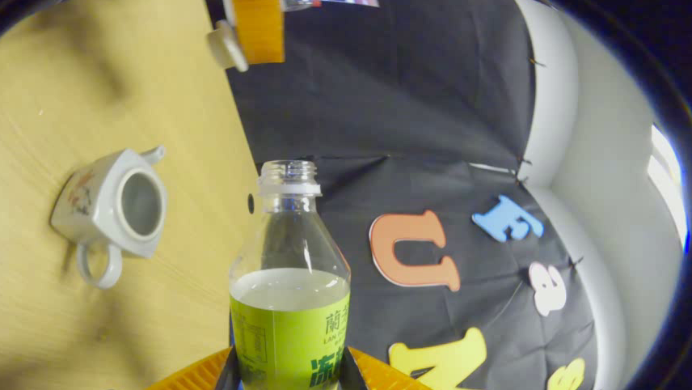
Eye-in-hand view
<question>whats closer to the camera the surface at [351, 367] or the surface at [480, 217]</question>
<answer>the surface at [351, 367]</answer>
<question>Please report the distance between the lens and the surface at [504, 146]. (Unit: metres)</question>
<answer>1.356m</answer>
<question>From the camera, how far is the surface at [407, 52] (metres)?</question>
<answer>1.111m</answer>
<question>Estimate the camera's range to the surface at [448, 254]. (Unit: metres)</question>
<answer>0.820m</answer>
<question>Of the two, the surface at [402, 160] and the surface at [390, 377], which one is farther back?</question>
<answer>the surface at [402, 160]</answer>
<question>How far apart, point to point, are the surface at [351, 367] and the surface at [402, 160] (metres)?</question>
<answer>1.185m</answer>
